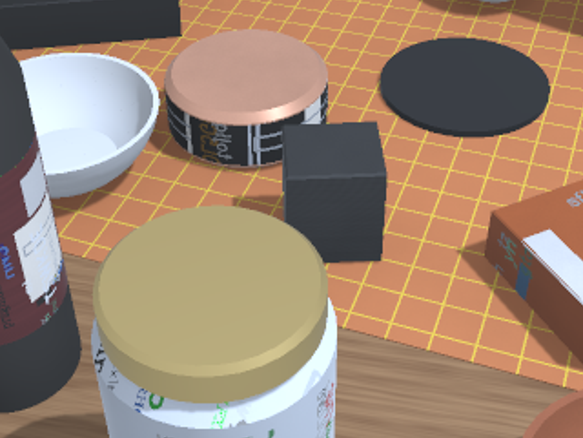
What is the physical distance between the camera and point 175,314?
0.886ft

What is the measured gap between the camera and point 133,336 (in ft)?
0.87

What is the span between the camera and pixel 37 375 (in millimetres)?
393

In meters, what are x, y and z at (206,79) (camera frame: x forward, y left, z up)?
(0.511, 0.043, 0.071)

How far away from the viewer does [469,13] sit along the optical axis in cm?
62.2

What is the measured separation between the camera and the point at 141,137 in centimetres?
47.4

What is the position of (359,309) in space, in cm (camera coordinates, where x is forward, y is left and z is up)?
(44.1, -2.9, -3.9)

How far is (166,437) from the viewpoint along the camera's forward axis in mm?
273

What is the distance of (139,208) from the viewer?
0.49 m

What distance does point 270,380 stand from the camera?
0.27 meters

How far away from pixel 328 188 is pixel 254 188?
0.08 meters

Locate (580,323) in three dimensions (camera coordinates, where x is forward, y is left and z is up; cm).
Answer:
(41.0, -11.4, -4.1)

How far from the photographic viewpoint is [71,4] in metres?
0.58
